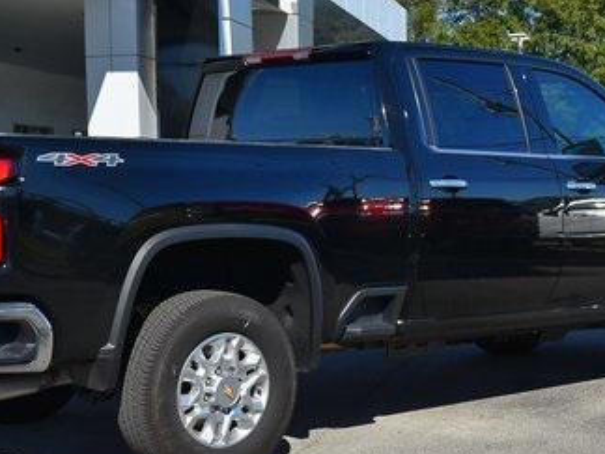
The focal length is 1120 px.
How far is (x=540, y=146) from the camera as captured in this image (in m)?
6.31

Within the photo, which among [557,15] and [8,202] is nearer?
[8,202]

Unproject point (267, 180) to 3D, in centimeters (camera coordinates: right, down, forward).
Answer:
(-16, -21, 513)

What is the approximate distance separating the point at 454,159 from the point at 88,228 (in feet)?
6.84

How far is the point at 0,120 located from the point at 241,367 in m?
26.3

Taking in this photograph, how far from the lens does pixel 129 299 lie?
15.5 feet

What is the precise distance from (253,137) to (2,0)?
15.4 meters

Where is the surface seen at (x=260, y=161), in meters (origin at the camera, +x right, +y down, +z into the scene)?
(-0.19, -0.30, 5.15)

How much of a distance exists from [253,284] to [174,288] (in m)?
0.42

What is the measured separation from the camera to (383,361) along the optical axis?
324 inches

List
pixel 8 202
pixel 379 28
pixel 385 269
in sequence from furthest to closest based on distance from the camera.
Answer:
pixel 379 28, pixel 385 269, pixel 8 202

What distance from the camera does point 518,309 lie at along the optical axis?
6116 mm

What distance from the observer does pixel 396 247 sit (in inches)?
218

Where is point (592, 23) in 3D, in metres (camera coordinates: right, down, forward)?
(10.06, -7.05, 38.68)

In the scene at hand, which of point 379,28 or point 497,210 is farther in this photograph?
point 379,28

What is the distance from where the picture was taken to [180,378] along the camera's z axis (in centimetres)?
491

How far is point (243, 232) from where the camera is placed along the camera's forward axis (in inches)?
197

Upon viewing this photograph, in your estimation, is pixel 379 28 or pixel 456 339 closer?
pixel 456 339

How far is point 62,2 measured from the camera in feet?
68.3

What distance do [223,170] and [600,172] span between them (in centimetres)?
261

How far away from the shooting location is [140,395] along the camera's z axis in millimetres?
4796

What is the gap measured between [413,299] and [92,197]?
1836mm

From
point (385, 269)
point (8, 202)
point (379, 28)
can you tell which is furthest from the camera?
point (379, 28)
